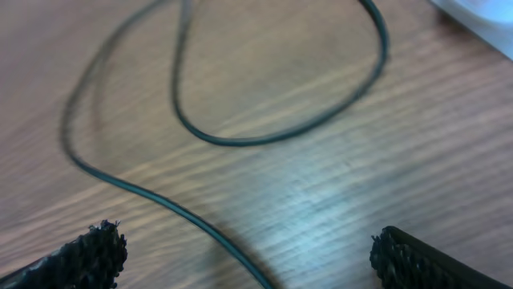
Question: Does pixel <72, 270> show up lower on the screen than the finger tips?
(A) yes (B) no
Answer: A

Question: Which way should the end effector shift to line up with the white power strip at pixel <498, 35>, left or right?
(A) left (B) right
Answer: B

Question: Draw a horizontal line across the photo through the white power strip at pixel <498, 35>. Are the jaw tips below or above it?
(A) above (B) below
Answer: B

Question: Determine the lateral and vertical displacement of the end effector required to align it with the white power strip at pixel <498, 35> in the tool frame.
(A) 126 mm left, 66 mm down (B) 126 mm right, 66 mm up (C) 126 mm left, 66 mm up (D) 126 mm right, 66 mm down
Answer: B

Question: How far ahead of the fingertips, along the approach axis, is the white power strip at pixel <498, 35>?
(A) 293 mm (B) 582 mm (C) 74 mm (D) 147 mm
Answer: C

